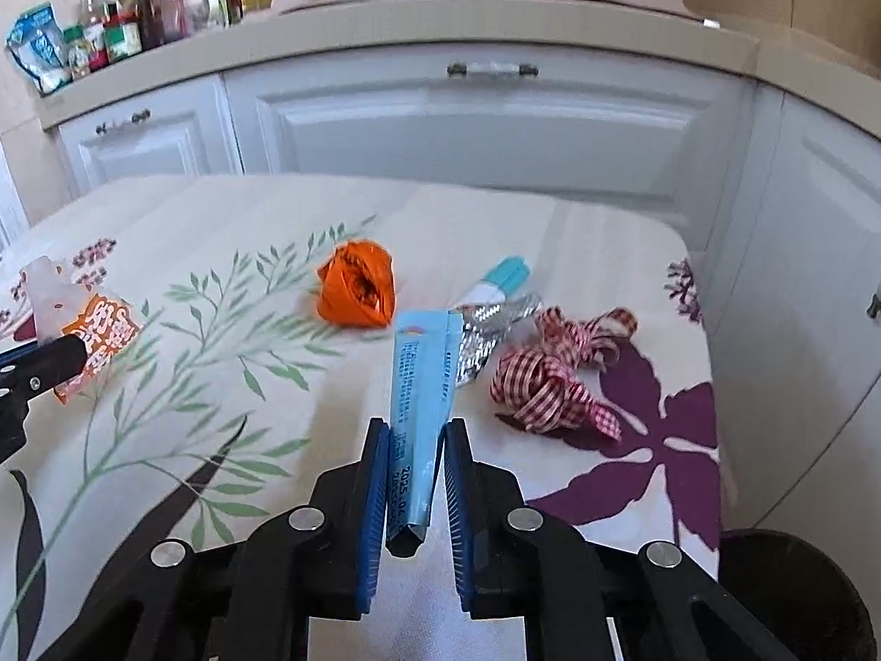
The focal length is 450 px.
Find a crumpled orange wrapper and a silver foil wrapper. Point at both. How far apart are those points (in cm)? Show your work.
Crumpled orange wrapper: at (357, 286), depth ≈ 22.9 cm
Silver foil wrapper: at (487, 330), depth ≈ 21.3 cm
Offset across the image ≈ 6.8 cm
Depth offset = 22.9 - 21.3 = 1.6 cm
Distance = √(offset across the image² + depth offset²) = √(6.8² + 1.6²) = 7.0 cm
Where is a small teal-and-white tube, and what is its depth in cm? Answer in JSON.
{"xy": [499, 284], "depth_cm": 25.0}
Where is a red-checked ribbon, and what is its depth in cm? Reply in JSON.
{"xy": [556, 381], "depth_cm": 16.6}
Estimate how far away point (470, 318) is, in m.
0.22
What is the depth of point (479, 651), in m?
0.11
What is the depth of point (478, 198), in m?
0.37
